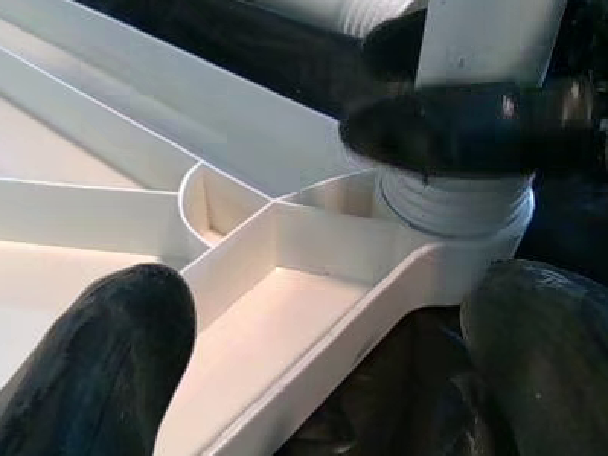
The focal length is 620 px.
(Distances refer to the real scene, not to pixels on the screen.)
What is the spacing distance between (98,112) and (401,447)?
0.178 m

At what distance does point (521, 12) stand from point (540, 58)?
1.5 cm

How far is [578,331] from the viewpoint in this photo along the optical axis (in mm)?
72

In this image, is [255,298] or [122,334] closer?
[122,334]

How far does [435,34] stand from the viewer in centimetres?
18.2

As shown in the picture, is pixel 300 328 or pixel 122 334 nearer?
pixel 122 334

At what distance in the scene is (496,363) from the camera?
0.303 ft

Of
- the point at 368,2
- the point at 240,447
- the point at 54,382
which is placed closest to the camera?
the point at 54,382

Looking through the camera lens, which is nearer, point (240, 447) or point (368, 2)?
point (240, 447)

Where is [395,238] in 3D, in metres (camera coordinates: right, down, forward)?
(0.030, 0.004, 0.203)

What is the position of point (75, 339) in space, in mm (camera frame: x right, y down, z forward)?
(-26, 13, 70)

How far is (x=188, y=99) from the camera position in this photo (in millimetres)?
275

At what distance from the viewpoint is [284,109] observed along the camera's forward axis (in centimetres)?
24.5

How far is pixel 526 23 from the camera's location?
167 millimetres

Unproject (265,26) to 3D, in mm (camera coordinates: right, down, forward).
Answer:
(-21, -107, 337)

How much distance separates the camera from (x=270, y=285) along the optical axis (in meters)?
0.208

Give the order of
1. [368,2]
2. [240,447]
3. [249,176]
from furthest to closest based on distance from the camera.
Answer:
[368,2] > [249,176] > [240,447]

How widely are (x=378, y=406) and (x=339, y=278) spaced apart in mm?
46

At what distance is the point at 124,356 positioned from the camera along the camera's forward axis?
0.233 feet

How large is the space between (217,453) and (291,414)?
0.099 ft

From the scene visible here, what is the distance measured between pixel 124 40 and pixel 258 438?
0.668 ft

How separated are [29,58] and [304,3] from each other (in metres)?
0.146

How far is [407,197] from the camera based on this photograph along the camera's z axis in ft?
0.650
